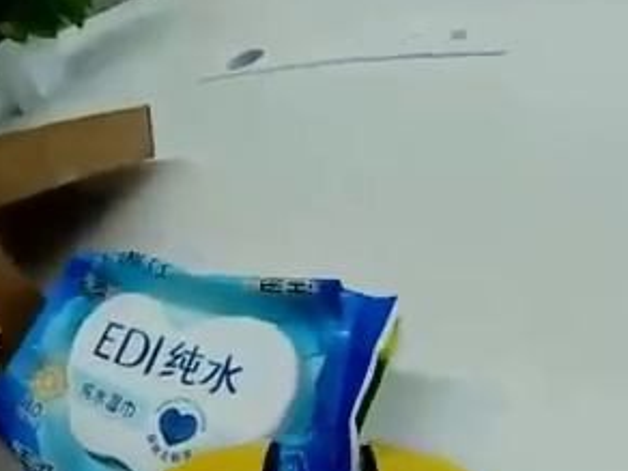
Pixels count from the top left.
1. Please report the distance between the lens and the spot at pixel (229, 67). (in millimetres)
444 millimetres
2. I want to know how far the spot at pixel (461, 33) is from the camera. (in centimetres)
36.0 centimetres
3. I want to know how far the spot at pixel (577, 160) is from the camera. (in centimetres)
21.9 centimetres
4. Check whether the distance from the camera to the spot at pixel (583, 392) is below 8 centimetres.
no
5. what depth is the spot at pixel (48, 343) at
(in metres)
0.189 metres
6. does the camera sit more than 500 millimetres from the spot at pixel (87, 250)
no
